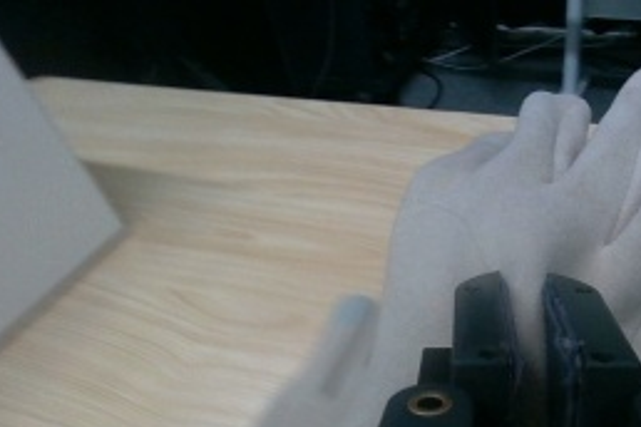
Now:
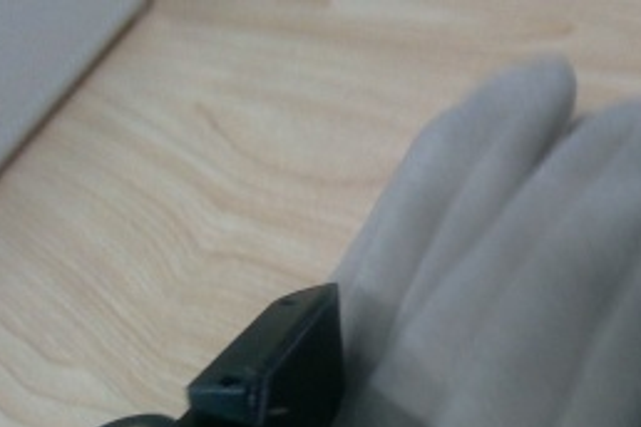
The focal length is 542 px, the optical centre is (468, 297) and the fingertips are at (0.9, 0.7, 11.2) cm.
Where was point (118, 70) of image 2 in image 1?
[107, 270]
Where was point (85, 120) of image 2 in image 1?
[85, 299]
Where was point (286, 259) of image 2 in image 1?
[246, 363]
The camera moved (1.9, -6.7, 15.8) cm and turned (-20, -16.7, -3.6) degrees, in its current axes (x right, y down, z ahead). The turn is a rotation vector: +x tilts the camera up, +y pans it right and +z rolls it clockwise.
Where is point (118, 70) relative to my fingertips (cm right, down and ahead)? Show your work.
In image 1: (107, 270)
Lens distortion: small
With the camera's turn undone = (107, 270) rotated by (20, 16.7, 3.6) degrees = (292, 68)
Disparity in x = 292 - 118 = 174 px
Pixels from centre = 292 - 468 = -176 px
Depth = (focal length * move right - pixels from centre * move ahead) / disparity = (542 * 1.9 - (-176) * 15.8) / 174 = (1029.8 - (-2780.8)) / 174 = 3810.6 / 174 = 21.9 cm
Right of the camera ≈ -14.3 cm
Down from the camera ≈ -9.3 cm
From the fingertips = (right, down, depth) - fingertips = (-14.3, -9.3, 21.9) - (0.9, 0.7, 11.2) = (-15.2, -10.0, 10.7) cm
Between the fingers? no
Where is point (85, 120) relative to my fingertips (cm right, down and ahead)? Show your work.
In image 1: (85, 299)
Lens distortion: small
With the camera's turn undone = (85, 299) rotated by (20, 16.7, 3.6) degrees = (277, 97)
Disparity in x = 277 - 85 = 192 px
Pixels from centre = 277 - 468 = -191 px
Depth = (focal length * move right - pixels from centre * move ahead) / disparity = (542 * 1.9 - (-191) * 15.8) / 192 = (1029.8 - (-3017.8)) / 192 = 4047.6 / 192 = 21.1 cm
Right of the camera ≈ -15.1 cm
Down from the camera ≈ -7.0 cm
From the fingertips = (right, down, depth) - fingertips = (-15.1, -7.0, 21.1) - (0.9, 0.7, 11.2) = (-16.0, -7.7, 9.9) cm
Between the fingers? no
